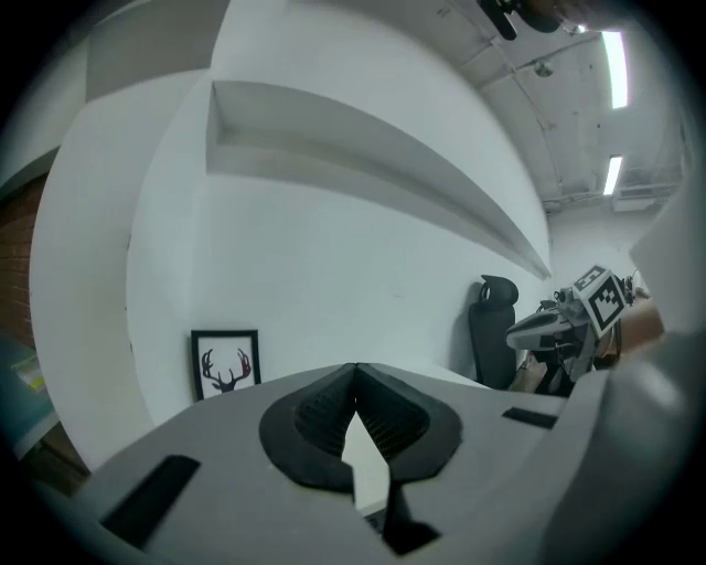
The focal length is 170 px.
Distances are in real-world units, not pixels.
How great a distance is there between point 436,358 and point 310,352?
0.53 metres

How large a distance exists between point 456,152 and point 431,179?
13.6 cm

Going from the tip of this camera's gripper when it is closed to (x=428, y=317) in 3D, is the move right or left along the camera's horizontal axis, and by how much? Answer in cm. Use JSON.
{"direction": "right", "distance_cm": 27.9}

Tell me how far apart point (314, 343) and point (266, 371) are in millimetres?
142

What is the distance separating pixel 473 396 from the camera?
0.186ft

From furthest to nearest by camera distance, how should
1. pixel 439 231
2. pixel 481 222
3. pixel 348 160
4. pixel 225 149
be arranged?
pixel 481 222 → pixel 439 231 → pixel 348 160 → pixel 225 149

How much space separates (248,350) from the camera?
12.98 inches

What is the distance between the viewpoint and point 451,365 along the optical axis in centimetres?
69.0

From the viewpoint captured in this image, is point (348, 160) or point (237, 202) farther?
point (348, 160)

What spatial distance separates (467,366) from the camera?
760mm

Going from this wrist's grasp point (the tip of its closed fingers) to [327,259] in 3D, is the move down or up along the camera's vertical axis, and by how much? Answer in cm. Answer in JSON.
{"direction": "up", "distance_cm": 11.1}

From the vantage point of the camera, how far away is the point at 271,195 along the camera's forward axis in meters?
0.37

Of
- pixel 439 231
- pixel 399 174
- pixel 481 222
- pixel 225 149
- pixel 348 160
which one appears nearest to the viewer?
pixel 225 149

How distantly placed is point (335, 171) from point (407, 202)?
0.28m

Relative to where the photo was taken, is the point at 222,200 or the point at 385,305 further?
the point at 385,305

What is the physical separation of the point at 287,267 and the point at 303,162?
0.978 ft

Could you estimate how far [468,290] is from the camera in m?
0.74

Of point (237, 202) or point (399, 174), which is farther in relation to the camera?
point (399, 174)

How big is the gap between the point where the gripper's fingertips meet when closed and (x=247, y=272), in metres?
0.36

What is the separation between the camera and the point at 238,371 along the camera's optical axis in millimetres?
305

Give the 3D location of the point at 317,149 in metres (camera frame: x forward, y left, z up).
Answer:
(0.410, 0.109, 0.390)

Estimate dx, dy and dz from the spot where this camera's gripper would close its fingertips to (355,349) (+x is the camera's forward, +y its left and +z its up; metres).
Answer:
(0.358, 0.004, -0.144)

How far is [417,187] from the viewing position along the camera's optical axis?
58.4 cm

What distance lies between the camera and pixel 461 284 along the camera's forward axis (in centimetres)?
71.0

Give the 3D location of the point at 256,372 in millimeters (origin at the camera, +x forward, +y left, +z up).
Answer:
(327, 227, -211)

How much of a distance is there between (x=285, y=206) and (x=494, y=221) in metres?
1.12

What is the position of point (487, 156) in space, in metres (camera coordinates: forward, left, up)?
(0.612, -0.699, 0.663)
